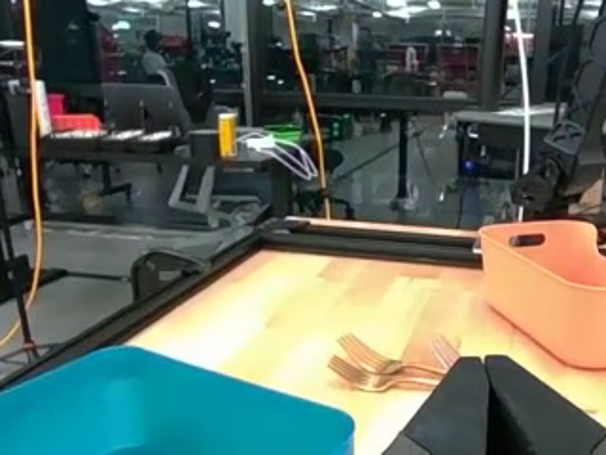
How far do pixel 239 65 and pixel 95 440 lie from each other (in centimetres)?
355.5

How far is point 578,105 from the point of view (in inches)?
25.46

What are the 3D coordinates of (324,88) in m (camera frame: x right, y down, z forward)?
(0.150, -0.834, 3.808)

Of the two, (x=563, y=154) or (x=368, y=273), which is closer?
(x=563, y=154)

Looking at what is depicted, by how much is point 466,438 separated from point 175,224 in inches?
151.44

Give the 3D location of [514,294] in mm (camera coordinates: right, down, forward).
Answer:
(198, 63, 550)

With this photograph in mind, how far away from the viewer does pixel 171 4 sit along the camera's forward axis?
3.80 meters

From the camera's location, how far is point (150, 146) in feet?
7.24

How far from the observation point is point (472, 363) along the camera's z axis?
9.7cm

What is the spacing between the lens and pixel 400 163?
3.79m

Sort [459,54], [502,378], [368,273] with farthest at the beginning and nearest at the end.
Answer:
[459,54] → [368,273] → [502,378]

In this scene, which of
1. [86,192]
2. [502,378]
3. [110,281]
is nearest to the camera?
[502,378]

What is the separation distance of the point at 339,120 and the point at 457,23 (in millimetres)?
892

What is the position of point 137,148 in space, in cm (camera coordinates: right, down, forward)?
(-53.7, -25.7, 221.9)

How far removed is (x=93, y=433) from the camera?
15.77 inches

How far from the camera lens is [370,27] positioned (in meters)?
3.67

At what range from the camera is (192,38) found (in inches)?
149.80

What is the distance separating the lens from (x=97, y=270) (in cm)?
334.2

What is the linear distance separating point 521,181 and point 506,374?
0.65 m

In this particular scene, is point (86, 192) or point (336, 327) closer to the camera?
point (336, 327)

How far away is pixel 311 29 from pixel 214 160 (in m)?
1.88

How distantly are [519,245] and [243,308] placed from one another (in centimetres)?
30.3
